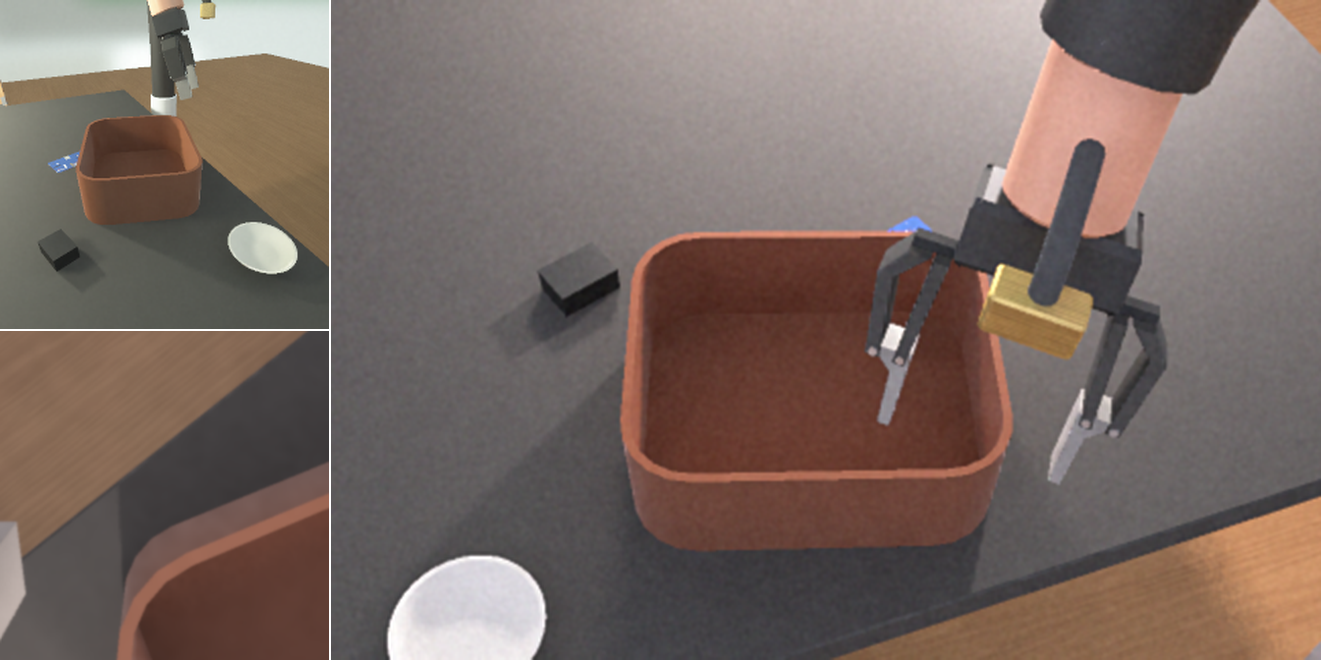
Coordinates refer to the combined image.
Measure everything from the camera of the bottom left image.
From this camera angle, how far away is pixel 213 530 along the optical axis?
21.5 cm

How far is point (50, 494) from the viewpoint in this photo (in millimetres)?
1083

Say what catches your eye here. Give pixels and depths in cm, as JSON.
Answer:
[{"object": "bin", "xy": [286, 616], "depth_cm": 28.3}]

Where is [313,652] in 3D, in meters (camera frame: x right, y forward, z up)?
(0.090, 0.285, -0.094)

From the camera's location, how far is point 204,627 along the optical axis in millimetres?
281

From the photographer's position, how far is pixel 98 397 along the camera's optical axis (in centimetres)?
107.5

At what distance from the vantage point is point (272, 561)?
0.281 m

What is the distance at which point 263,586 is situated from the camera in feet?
0.923

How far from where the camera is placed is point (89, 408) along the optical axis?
1076 millimetres

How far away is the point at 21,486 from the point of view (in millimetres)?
1078
